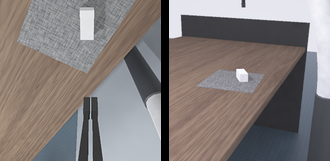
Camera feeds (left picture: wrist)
1. What horizontal-and-vertical displacement aligns the gripper with the block?
Left: 9 mm, up: 0 mm.
2. Determine the axial distance between the fingertips and the block.
260 mm.
